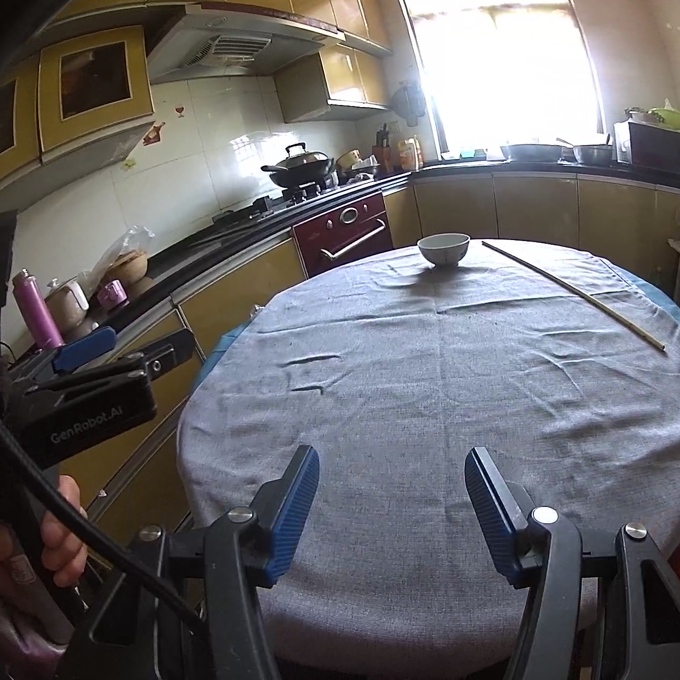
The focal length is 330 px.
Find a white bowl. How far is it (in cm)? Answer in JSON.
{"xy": [443, 249], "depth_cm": 63.4}
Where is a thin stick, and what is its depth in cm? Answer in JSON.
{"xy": [606, 309], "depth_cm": 43.1}
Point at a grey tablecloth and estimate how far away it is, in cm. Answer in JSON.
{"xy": [437, 395], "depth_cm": 36.7}
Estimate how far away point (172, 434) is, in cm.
61.1
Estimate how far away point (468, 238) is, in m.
0.66
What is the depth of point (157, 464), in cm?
57.2
